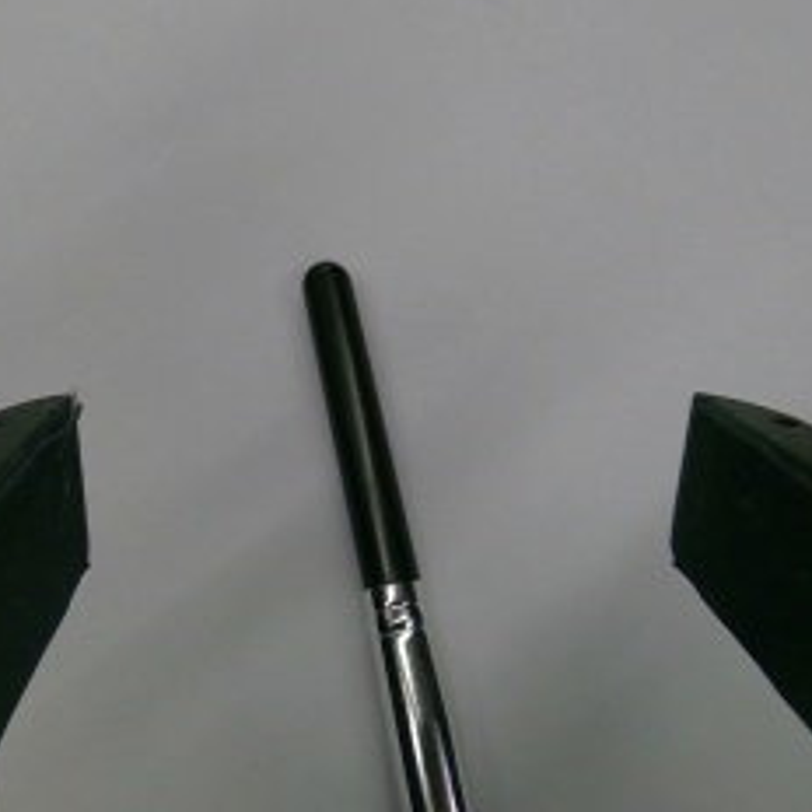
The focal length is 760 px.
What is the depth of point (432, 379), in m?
0.173
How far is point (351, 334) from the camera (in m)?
0.168
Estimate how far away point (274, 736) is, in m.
0.156
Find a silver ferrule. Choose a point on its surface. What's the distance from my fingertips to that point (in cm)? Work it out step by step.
Where the fingertips would meet: at (366, 442), depth ≈ 11.4 cm
Silver ferrule: at (432, 761), depth ≈ 14.2 cm
Forward = object depth − fingertip depth = 14.2 − 11.4 = 2.8 cm
Right of the fingertips ≈ 1.5 cm
Down from the fingertips ≈ 6.2 cm
Straight-line distance = √(forward² + right² + down²) = √(2.8² + 1.5² + 6.2²) = 7.0 cm
